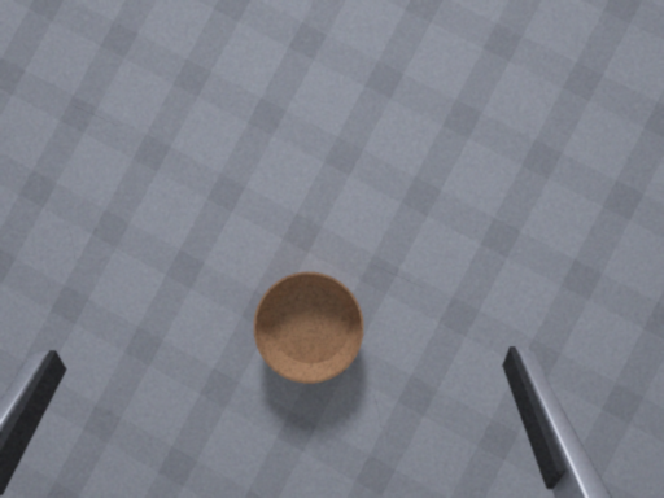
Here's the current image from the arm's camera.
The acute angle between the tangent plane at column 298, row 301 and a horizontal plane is 0°.
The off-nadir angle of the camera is 3°.
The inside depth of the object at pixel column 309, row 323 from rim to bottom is 1.1 cm.
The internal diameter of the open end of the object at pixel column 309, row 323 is 4.8 cm.
